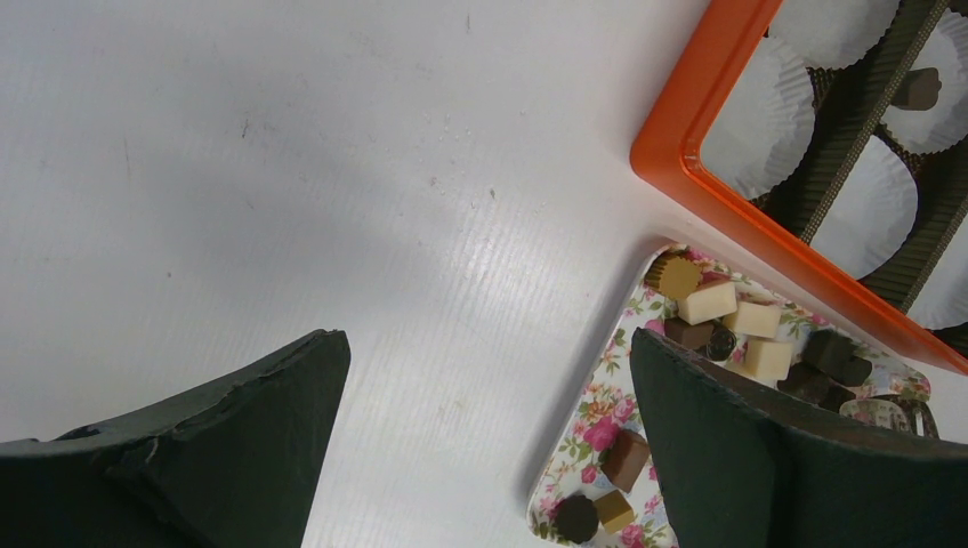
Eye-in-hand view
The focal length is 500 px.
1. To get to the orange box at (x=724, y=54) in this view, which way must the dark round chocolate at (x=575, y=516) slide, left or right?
Right.
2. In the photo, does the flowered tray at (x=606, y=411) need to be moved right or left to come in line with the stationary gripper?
Left.
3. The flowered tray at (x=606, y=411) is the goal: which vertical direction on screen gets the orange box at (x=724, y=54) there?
Down.
